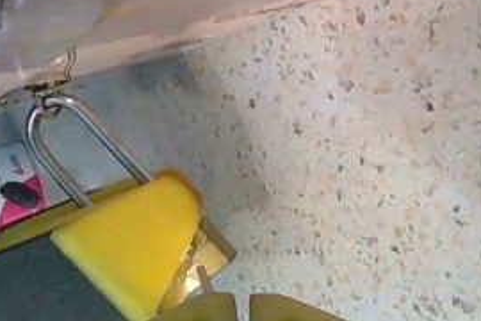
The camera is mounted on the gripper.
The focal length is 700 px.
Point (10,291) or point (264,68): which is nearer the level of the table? Point (264,68).
